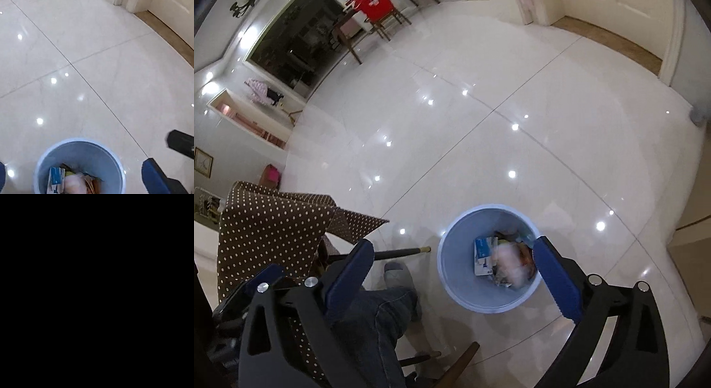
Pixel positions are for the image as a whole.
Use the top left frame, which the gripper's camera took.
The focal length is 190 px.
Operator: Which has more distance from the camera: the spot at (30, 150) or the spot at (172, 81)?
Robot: the spot at (172, 81)
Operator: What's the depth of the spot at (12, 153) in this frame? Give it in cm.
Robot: 68 cm
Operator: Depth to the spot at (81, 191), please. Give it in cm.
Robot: 58 cm
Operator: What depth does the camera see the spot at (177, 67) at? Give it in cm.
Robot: 126 cm
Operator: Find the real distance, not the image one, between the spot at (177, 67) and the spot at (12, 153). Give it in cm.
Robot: 120 cm
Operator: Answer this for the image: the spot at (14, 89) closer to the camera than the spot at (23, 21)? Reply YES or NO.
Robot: YES
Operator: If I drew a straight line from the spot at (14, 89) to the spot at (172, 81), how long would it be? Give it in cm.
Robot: 96 cm
